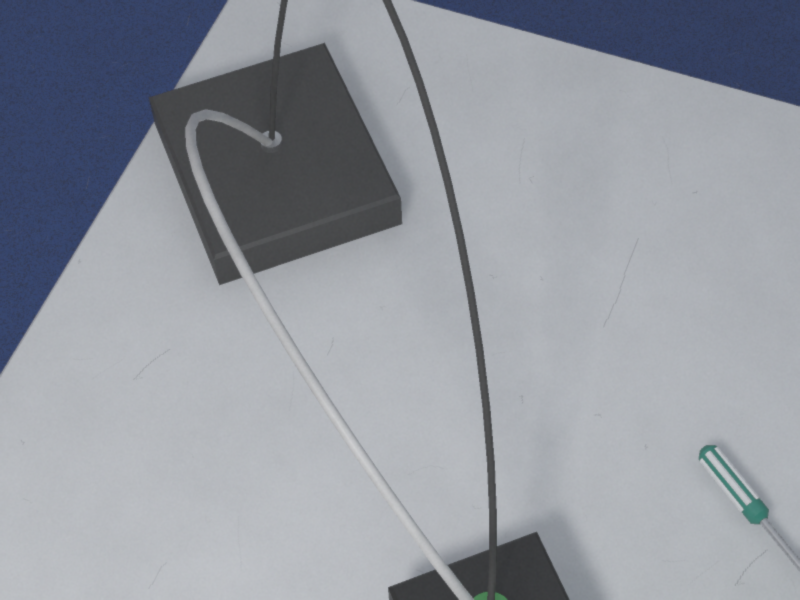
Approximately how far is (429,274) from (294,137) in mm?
115

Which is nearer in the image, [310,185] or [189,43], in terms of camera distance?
[310,185]

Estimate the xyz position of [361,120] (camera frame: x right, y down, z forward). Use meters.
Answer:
(-0.023, -0.107, 1.001)

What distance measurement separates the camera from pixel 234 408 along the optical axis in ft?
3.05

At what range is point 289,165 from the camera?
38.70 inches

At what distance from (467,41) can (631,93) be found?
11.0cm

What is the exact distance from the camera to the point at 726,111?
1034 millimetres

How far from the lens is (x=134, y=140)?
1888 millimetres

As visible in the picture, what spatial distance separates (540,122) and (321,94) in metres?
0.14

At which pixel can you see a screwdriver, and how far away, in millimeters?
(742,495), 877 millimeters

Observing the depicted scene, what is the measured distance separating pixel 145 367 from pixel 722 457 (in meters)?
0.32

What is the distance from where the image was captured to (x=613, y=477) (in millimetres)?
899

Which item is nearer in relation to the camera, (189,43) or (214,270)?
(214,270)

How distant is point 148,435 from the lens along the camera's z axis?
0.92 meters

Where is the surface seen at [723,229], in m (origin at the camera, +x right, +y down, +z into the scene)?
(0.189, -0.041, 0.985)

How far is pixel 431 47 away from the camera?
1.07 meters

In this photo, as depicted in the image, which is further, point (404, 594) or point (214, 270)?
point (214, 270)

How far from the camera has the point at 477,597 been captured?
0.81 m
